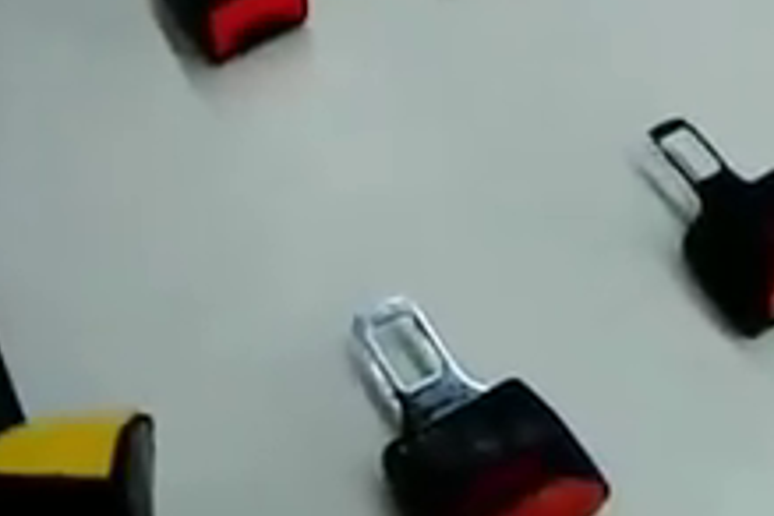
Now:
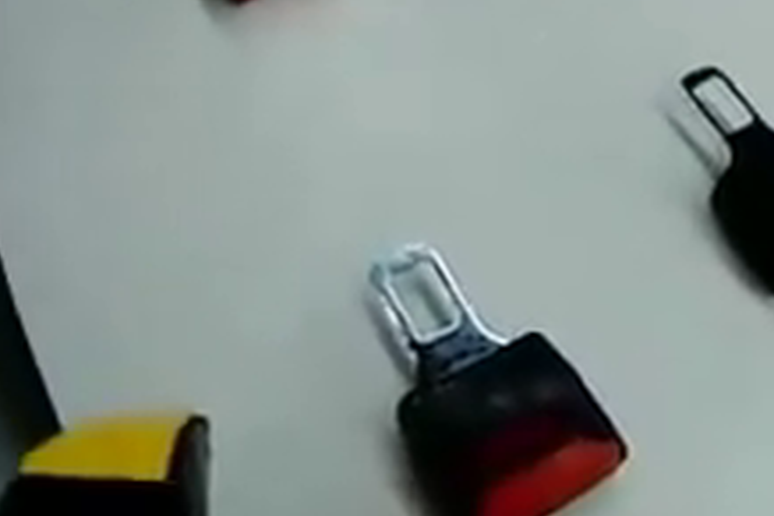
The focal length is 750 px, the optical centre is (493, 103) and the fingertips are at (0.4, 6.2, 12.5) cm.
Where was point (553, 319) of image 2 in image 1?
[530, 366]
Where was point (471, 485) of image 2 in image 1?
out of view
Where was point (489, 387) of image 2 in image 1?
[472, 432]
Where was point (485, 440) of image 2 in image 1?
[470, 483]
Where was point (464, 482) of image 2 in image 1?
out of view
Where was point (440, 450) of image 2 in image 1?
[425, 495]
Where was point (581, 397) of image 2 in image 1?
[563, 439]
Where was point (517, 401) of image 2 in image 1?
[500, 445]
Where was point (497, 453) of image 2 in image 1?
[482, 495]
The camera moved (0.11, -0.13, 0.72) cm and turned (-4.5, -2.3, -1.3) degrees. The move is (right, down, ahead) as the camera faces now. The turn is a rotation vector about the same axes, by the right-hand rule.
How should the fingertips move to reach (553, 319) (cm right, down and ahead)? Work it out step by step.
Same point in image 1: (530, 366)
Lens distortion: too large to triangulate
Depth by eye ≈ 21.9 cm
Right of the camera ≈ 1.8 cm
Down from the camera ≈ 6.5 cm
Offset = (right, down, depth) − fingertips = (1.8, 6.5, 21.9) − (0.4, 6.2, 12.5) = (1.4, 0.3, 9.4) cm
Would the fingertips close on that exact spot? no
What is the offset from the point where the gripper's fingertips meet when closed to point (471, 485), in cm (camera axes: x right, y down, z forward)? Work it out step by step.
Same point in image 1: out of view, so can't triangulate
Depth by eye ≈ 16.8 cm
Right of the camera ≈ -0.5 cm
Down from the camera ≈ 9.4 cm
Offset = (right, down, depth) − fingertips = (-0.5, 9.4, 16.8) − (0.4, 6.2, 12.5) = (-0.9, 3.2, 4.3) cm
Would the fingertips close on that exact spot? no
